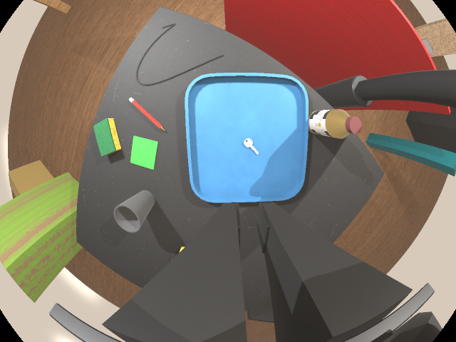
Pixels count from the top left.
The straight-line distance between the gripper tips and the bottle at pixel (333, 123) is 263 millimeters.
Ignoring sideways offset, the tray at pixel (240, 118) is ahead of the fingertips along the gripper's pointing direction by 296 millimeters.
The hand-frame displacement from the fingertips to the pencil at pixel (146, 114) is 212 millimeters left, 77 millimeters up and 290 millimeters forward.
The cup at pixel (138, 206) is positioned to the gripper's left.
